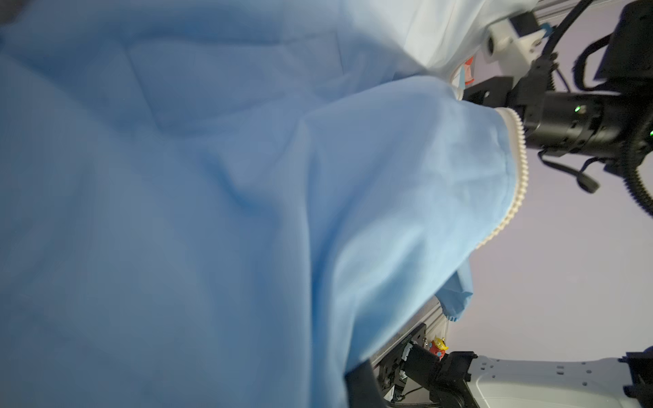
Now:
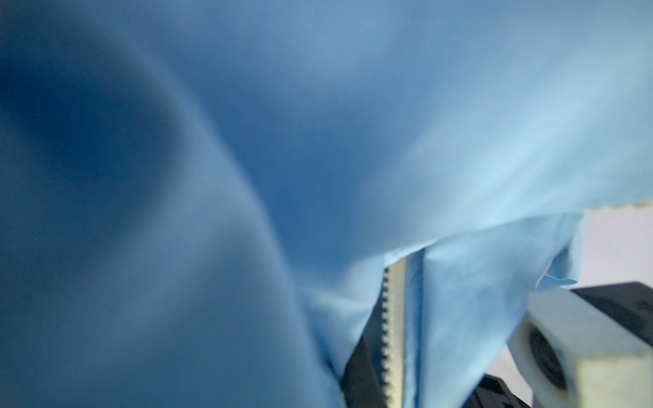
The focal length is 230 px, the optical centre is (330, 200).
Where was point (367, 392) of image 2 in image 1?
on the gripper
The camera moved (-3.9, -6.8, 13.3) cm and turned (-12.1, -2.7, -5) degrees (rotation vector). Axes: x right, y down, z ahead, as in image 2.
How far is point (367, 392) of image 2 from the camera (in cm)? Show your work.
Match in image 1: it moves with the camera, so can't triangulate
Depth ≈ 6.3 cm
